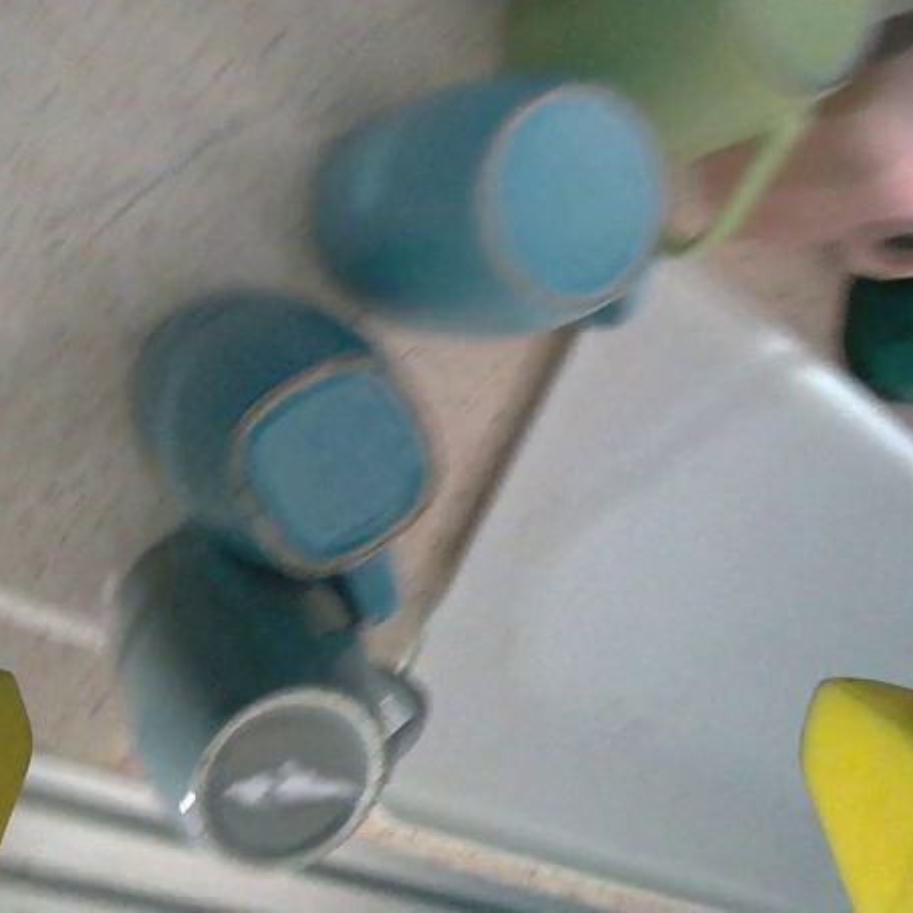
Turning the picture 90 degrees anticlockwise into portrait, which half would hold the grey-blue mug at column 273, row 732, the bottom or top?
bottom

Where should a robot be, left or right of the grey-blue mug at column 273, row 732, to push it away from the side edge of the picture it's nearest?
left

